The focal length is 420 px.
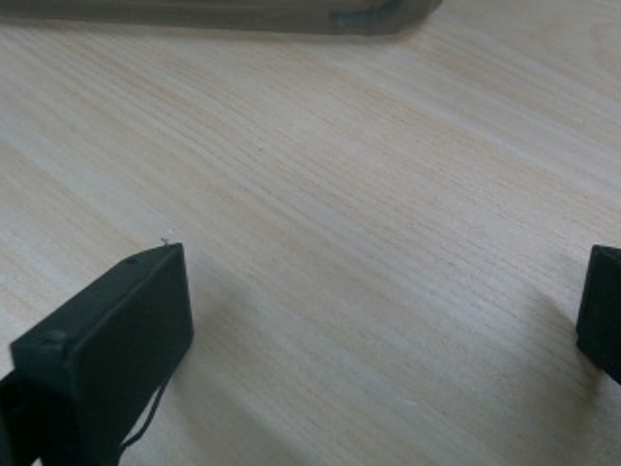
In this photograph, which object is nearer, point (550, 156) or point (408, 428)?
point (408, 428)

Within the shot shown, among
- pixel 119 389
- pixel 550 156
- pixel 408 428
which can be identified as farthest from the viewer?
pixel 550 156

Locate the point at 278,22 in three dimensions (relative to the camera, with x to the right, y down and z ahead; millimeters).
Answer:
(-11, -75, 151)

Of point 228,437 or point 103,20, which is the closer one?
point 228,437

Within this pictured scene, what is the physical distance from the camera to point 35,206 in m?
0.122

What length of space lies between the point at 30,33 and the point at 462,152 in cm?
15.4

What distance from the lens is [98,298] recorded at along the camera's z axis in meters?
0.067

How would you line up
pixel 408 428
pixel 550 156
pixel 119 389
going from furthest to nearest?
pixel 550 156 > pixel 408 428 > pixel 119 389

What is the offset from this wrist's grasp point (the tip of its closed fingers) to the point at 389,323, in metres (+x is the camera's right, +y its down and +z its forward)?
(0.000, 0.015, -0.012)

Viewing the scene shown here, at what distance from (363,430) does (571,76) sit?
126mm

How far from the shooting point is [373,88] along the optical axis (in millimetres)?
133

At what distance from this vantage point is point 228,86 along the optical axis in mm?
138

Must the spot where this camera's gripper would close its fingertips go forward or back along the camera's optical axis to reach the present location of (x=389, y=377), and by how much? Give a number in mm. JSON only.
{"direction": "back", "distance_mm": 18}

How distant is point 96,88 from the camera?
14.2 cm

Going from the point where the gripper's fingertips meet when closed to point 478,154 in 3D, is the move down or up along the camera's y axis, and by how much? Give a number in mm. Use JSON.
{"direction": "up", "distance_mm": 29}

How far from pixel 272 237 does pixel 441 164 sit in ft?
0.171

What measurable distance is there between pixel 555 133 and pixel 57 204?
5.70 inches

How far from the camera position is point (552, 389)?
89 mm

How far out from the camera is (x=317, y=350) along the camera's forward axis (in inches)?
3.85

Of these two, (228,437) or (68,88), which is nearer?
(228,437)

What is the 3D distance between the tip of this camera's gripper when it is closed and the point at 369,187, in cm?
2.0

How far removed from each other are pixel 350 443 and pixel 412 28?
0.435 feet

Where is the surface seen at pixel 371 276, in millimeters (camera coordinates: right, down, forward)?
(16, 11, 105)

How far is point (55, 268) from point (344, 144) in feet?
0.274

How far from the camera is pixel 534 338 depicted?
9.4 centimetres

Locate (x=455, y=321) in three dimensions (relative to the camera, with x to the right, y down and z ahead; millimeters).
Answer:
(35, 21, 98)

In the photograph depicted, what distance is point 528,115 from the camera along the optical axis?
12.4cm
